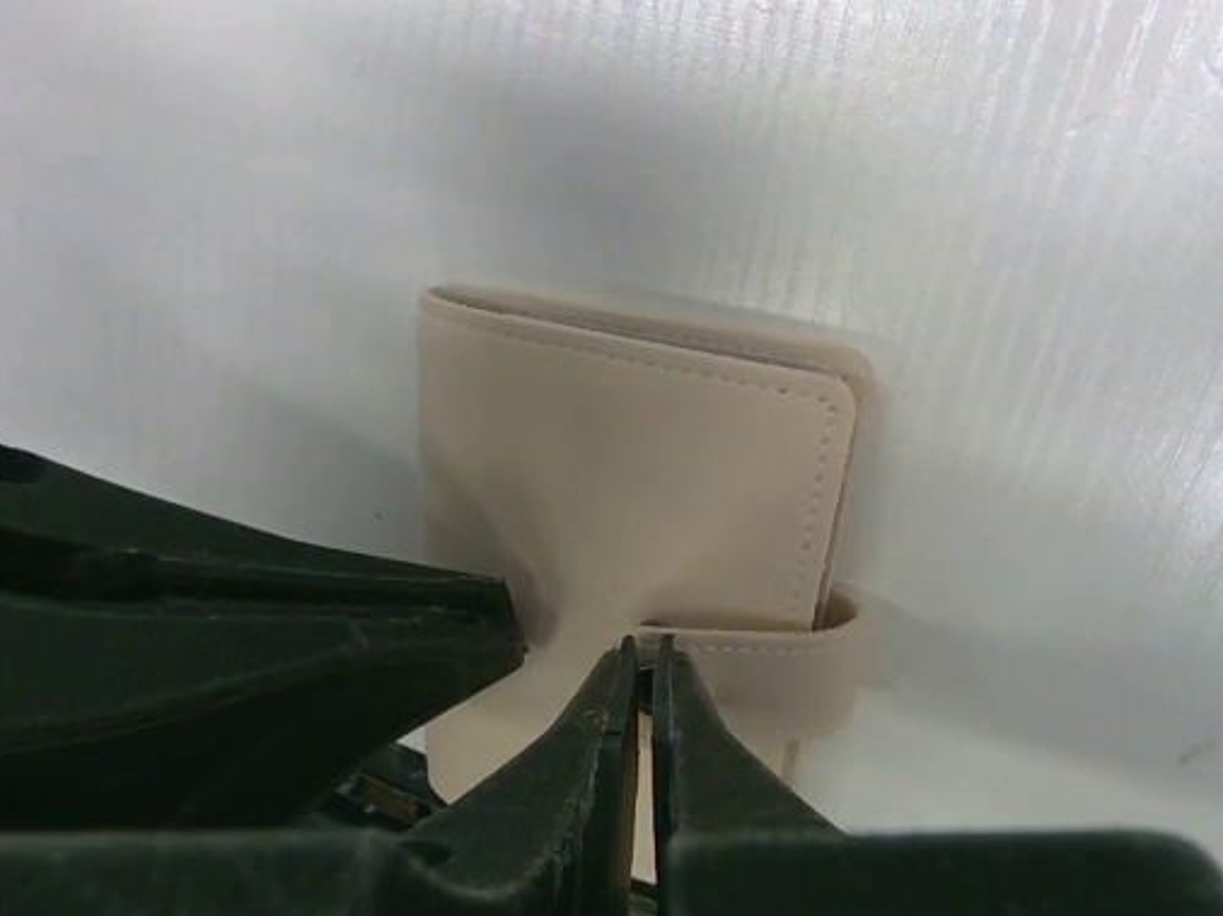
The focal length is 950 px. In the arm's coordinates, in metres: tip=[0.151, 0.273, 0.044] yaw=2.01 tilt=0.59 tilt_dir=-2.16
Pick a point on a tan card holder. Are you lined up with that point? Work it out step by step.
Tan card holder: at (656, 494)
Spot straight below the gripper: (684, 624)
Gap right in the image ≈ -0.004 m
Gap up in the image ≈ 0.024 m
Image right, in the arm's axes = (cos(yaw), sin(yaw)) = (cos(2.01), sin(2.01)) = (-0.425, 0.905)
Image up, in the arm's axes = (-sin(yaw), cos(yaw)) = (-0.905, -0.425)
Move = gap right · image right + gap up · image up = -0.004 · (-0.425, 0.905) + 0.024 · (-0.905, -0.425) = (-0.020, -0.014) m
Goal = tip + move = (0.151, 0.273) + (-0.020, -0.014) = (0.131, 0.259) m
Distance to move = √((-0.020)² + (-0.014)²) = 0.024 m
Lined up (within 0.02 m)? 0.024 ≥ 0.02, so no
